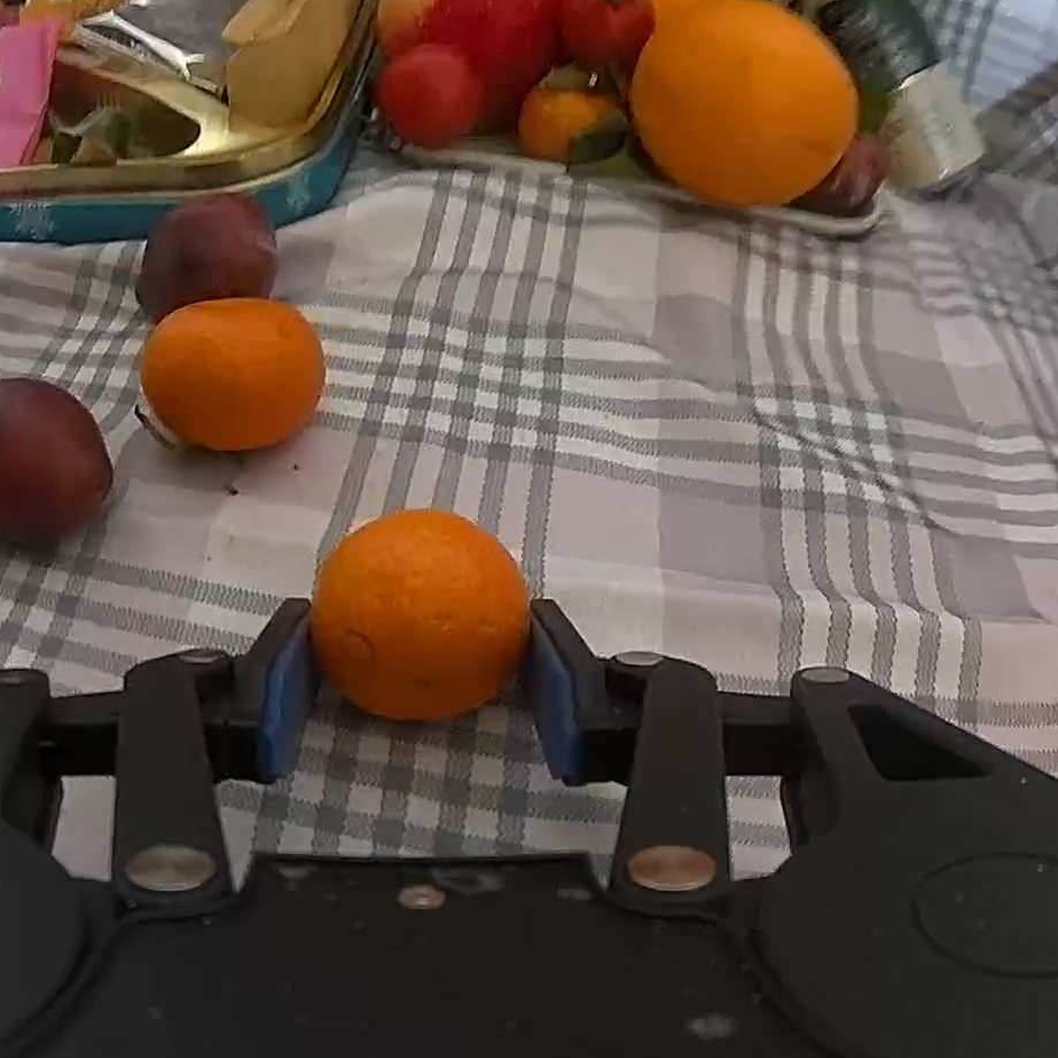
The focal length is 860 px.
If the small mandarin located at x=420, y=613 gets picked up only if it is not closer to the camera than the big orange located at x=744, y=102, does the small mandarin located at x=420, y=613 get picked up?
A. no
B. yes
A
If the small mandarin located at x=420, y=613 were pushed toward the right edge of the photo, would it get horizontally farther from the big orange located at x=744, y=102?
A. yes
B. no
B
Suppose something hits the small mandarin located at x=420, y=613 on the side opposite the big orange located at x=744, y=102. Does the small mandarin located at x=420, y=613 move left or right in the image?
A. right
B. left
A
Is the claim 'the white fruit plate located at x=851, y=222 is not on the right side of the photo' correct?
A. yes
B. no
B
